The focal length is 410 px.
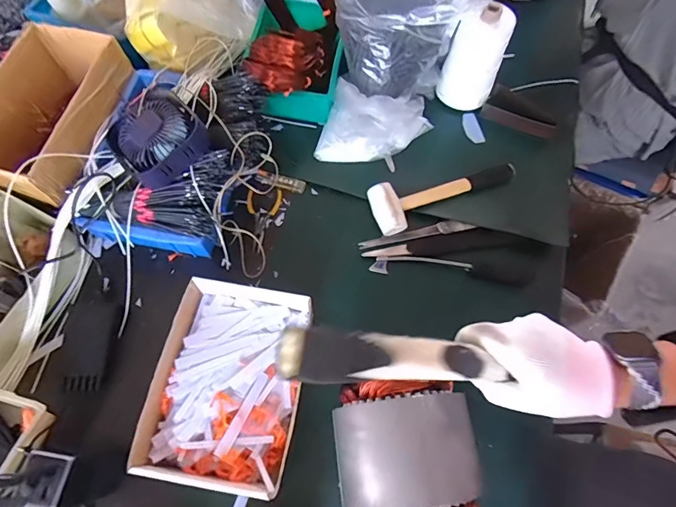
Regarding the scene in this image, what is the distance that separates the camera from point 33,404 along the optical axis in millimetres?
515

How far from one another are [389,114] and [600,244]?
29.96 inches

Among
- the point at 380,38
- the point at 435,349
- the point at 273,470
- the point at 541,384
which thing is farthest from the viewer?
the point at 380,38

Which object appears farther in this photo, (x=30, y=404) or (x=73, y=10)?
(x=73, y=10)

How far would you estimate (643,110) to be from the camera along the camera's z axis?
993 millimetres

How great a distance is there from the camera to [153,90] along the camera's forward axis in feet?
1.90

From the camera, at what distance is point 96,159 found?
1.983ft

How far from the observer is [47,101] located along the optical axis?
0.72 m

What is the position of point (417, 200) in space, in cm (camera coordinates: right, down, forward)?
(13.2, -8.9, 68.2)

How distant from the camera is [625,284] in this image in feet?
5.09

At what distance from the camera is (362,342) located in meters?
0.30

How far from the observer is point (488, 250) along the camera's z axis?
677 millimetres

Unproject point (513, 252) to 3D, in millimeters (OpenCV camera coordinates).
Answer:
(294, -2, 686)

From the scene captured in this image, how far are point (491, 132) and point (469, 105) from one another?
0.07 metres

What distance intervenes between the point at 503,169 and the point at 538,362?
455 mm

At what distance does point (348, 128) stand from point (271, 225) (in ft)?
0.70

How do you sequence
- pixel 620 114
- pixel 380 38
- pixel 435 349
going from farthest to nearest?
pixel 620 114 → pixel 380 38 → pixel 435 349

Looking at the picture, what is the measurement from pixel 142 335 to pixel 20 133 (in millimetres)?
363

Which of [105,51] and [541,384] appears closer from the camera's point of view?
[541,384]

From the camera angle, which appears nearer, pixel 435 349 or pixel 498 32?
pixel 435 349

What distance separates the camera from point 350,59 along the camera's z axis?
70.8 centimetres

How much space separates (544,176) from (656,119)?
464mm

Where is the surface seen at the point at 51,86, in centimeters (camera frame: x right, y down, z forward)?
(-50.7, -29.7, 72.7)
